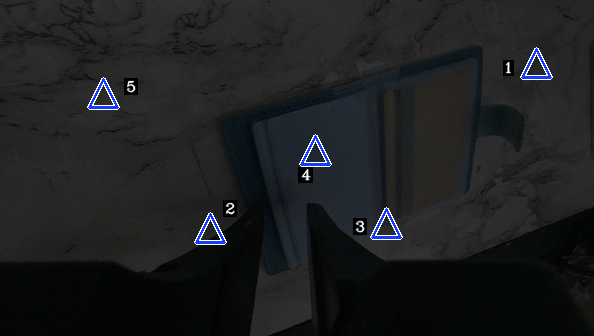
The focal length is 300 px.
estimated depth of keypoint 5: 4.7 inches
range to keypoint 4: 6.2 inches
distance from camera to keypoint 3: 7.9 inches
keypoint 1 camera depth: 8.0 inches
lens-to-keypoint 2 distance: 6.4 inches
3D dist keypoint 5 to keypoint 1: 10.1 inches
